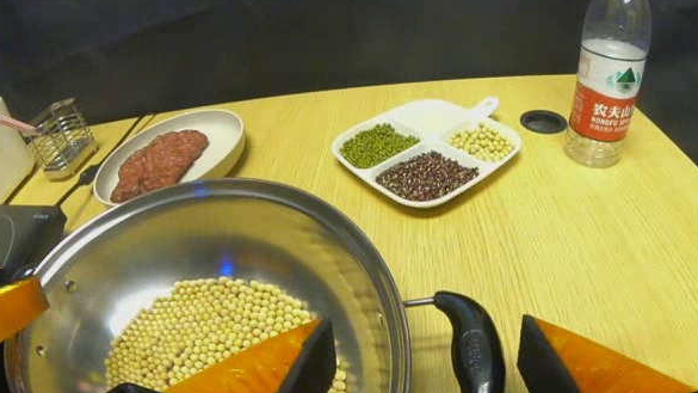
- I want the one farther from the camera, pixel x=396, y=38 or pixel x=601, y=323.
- I'd go with pixel x=396, y=38.
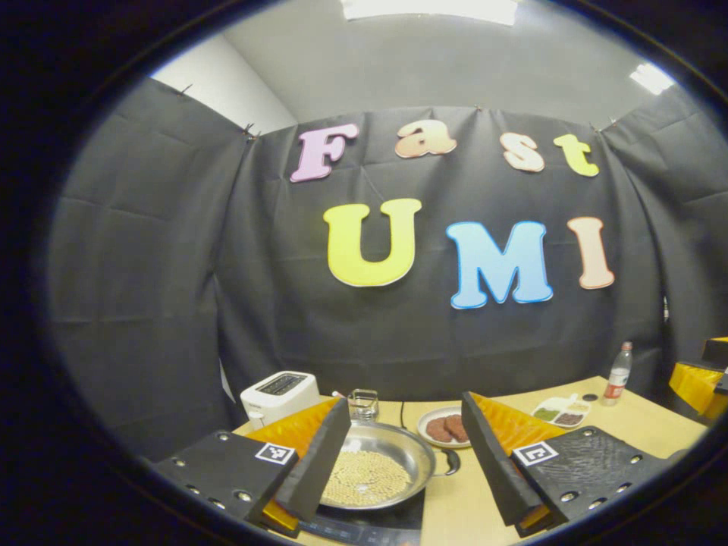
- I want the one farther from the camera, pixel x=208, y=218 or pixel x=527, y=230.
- I'd go with pixel x=208, y=218.
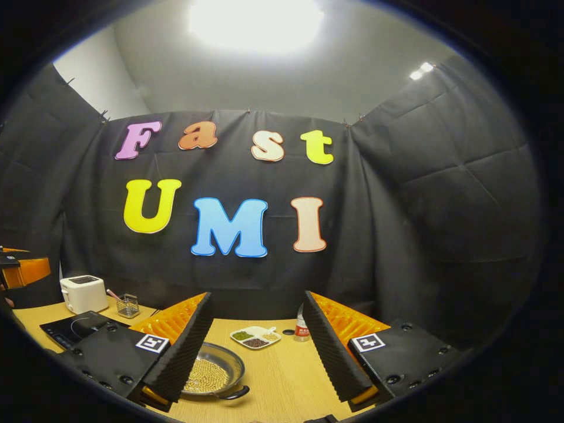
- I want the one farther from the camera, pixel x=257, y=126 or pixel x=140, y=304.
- I'd go with pixel x=257, y=126.
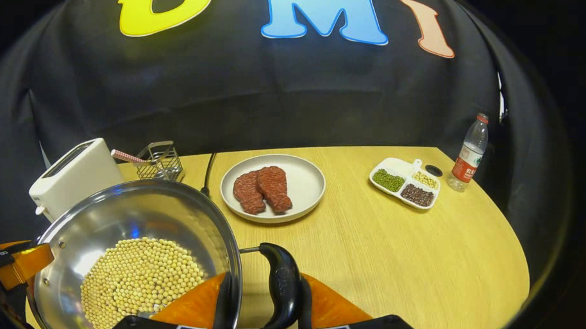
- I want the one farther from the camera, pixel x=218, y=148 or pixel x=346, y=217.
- I'd go with pixel x=218, y=148.
